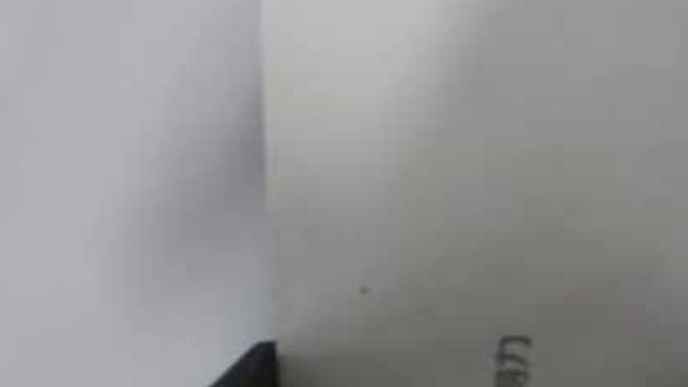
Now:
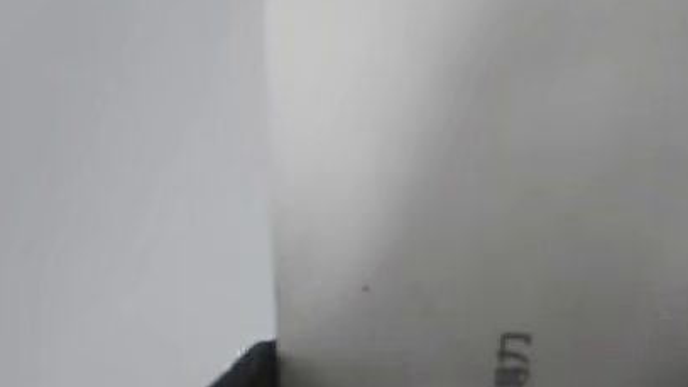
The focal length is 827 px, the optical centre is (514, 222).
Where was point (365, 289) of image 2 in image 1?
moved
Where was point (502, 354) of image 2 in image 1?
moved
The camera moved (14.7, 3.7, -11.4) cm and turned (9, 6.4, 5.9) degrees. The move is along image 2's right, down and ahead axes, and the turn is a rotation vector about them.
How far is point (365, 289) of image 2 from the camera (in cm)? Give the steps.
Same point in image 1: it moved, so can't triangulate
Depth by eye ≈ 10.5 cm
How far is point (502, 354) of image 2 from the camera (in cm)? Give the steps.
Same point in image 1: it moved, so can't triangulate
Depth by eye ≈ 10.7 cm
